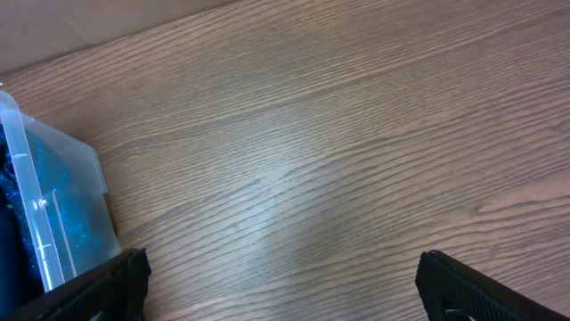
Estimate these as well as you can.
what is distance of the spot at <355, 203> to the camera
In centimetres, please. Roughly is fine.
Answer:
~36 centimetres
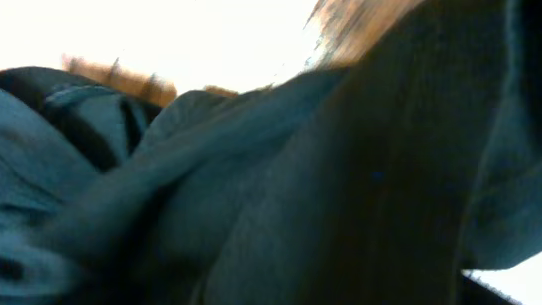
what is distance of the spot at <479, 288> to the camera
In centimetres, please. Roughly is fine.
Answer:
~7 centimetres
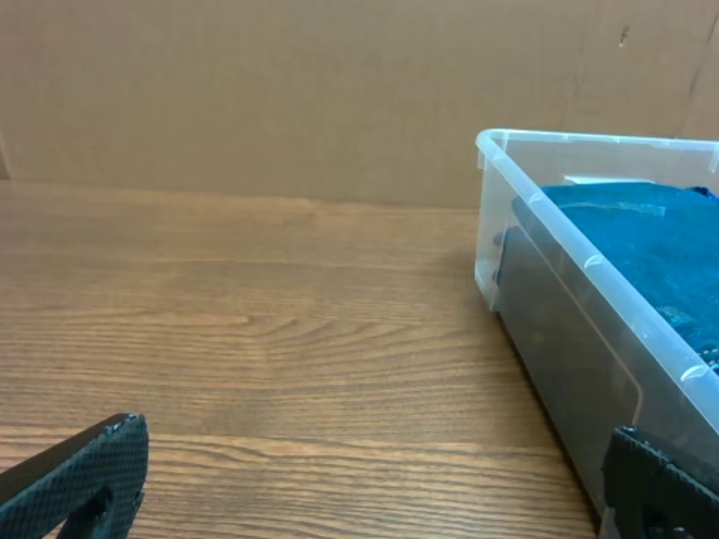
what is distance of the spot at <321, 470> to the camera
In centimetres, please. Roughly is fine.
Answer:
~28 centimetres
